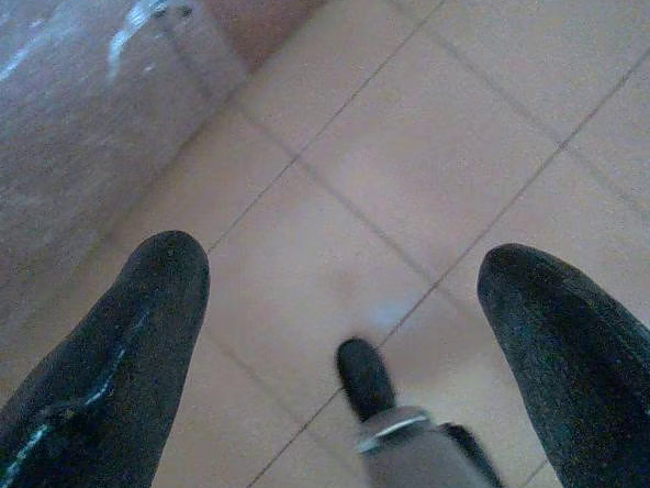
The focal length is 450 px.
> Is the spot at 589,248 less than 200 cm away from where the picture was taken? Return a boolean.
True
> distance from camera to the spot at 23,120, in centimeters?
The depth is 38.6 cm.
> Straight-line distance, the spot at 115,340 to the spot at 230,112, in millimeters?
That's roughly 692 mm.
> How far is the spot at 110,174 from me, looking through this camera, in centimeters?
55.1 cm.
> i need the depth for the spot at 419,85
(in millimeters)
Somewhere near 699 mm.
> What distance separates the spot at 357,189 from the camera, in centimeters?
I'd say 69.5 cm.
